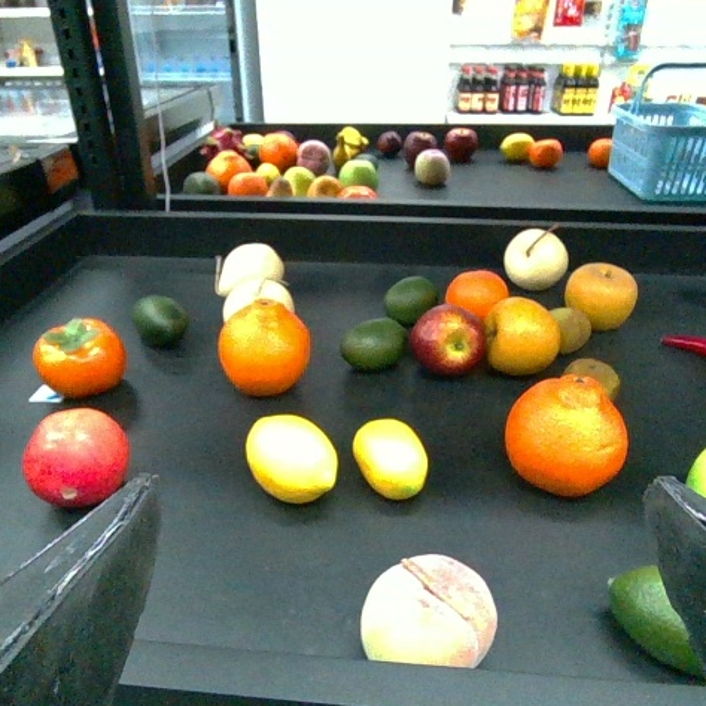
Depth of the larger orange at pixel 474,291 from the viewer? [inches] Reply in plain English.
The larger orange at pixel 474,291 is at a depth of 29 inches.
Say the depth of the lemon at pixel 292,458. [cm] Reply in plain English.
The distance between the lens and the lemon at pixel 292,458 is 50 centimeters.
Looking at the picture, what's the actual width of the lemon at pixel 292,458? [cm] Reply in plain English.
The real-world width of the lemon at pixel 292,458 is close to 8 centimeters.
